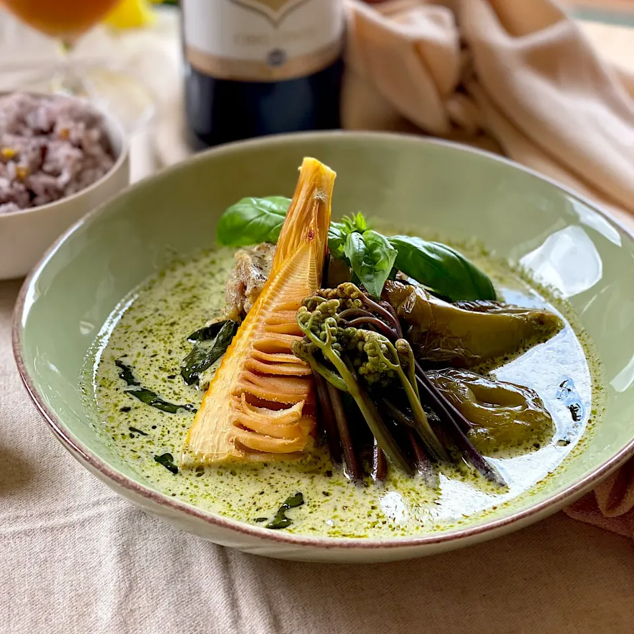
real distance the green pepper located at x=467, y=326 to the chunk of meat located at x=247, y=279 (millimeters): 87
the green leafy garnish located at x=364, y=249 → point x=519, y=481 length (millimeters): 100
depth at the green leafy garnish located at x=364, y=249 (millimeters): 436
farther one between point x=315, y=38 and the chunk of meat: point x=315, y=38
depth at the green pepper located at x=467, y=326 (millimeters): 454
